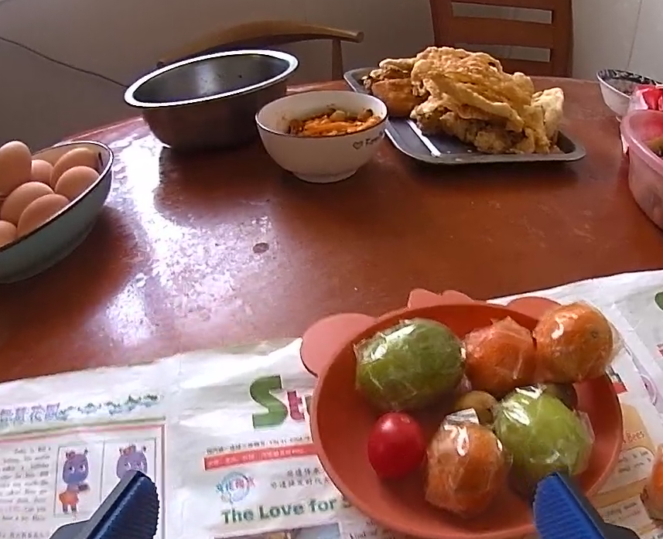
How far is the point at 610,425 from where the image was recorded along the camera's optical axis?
20.0 cm

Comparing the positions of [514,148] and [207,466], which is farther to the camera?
[514,148]

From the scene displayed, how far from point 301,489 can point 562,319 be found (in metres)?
0.149

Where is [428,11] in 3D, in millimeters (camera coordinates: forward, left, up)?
(1190, -259, 736)

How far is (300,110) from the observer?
0.451 m

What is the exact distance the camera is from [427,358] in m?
0.218

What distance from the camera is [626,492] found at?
7.60 inches

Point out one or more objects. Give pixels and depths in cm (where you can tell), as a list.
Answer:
- steel bowl [213,93]
- white food bowl [322,128]
- red tomato [395,443]: 19.7 cm
- orange plate [345,469]: 19.7 cm

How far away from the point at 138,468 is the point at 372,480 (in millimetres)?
121

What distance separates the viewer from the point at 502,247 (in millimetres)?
346

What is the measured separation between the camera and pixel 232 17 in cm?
106.4

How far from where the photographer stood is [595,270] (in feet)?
1.070

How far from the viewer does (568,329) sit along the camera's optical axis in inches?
8.05

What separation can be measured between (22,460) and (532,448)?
0.892 feet

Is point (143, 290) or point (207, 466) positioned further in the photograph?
point (143, 290)

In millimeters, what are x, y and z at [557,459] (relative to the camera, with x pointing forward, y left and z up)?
(176, -97, -78)

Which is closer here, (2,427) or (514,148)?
(2,427)

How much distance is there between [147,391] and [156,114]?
297 mm
